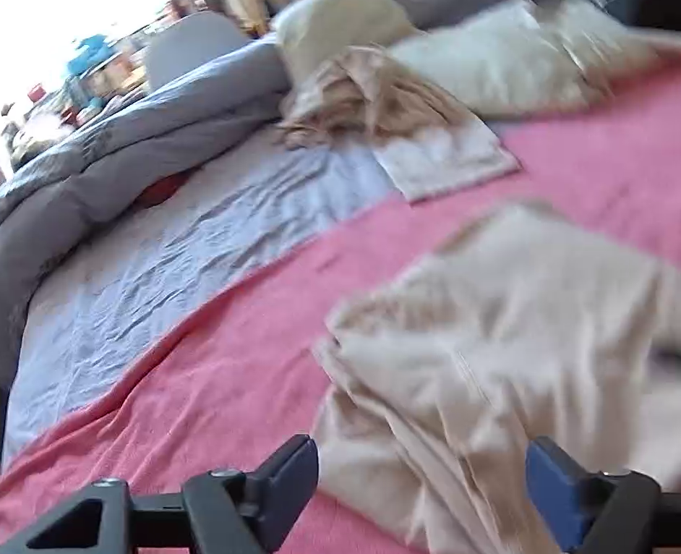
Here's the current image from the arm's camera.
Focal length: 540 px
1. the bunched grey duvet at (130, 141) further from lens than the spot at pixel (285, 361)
yes
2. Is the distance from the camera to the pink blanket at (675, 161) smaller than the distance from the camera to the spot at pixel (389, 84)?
yes
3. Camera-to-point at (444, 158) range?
54 cm
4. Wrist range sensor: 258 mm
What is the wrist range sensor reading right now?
258 mm
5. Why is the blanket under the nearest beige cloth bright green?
It isn't green; the blanket under that cloth is pink.
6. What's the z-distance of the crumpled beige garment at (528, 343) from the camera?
28 cm
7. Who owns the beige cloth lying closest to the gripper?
Can't tell from the photo.
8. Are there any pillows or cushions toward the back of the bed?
Yes, there are.
